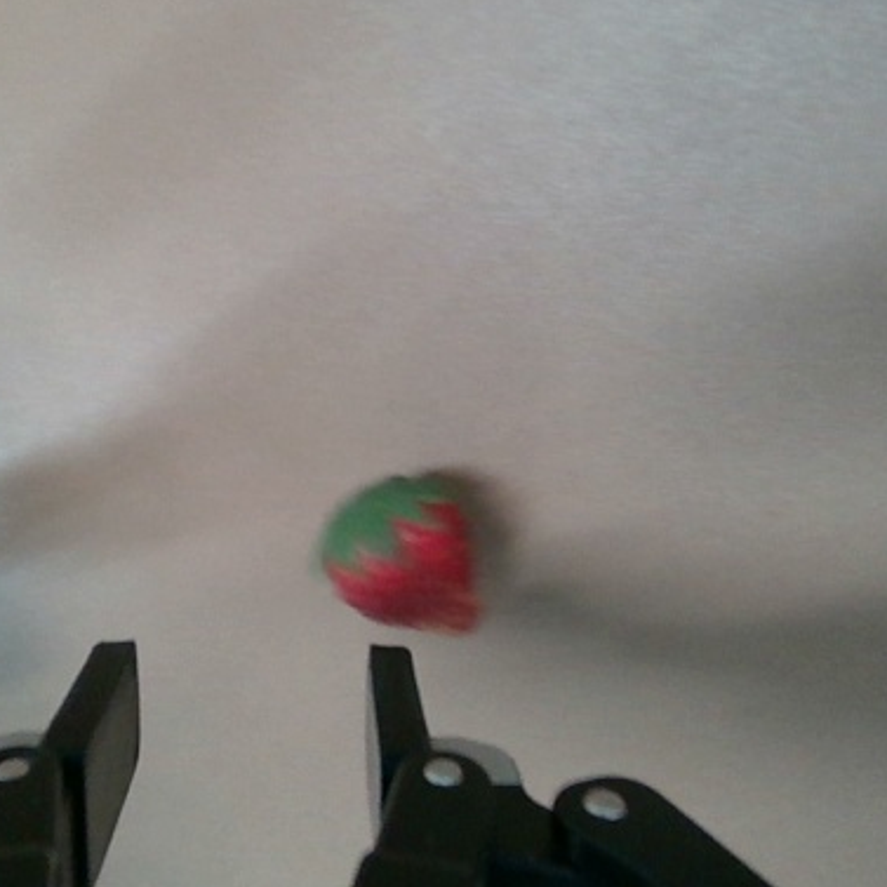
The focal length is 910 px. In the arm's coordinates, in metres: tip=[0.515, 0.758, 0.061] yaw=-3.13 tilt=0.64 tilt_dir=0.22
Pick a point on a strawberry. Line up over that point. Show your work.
Strawberry: pixel (394, 551)
Spot straight below the gripper: (384, 597)
Offset right in the image ≈ 0.002 m
Offset up in the image ≈ 0.012 m
Image right, in the arm's axes = (cos(yaw), sin(yaw)) = (cos(-3.13), sin(-3.13)) = (-1.000, -0.012)
Image up, in the arm's axes = (-sin(yaw), cos(yaw)) = (0.012, -1.000)
Move = offset right * image right + offset up * image up = 0.002 * (-1.000, -0.012) + 0.012 * (0.012, -1.000) = (-0.002, -0.012) m
Target = tip + move = (0.515, 0.758) + (-0.002, -0.012) = (0.513, 0.746) m
Length of the move = sqrt((-0.002)^2 + (-0.012)^2) = 0.012 m
Already lined up (within 0.02 m)? 0.012 < 0.02, so yes
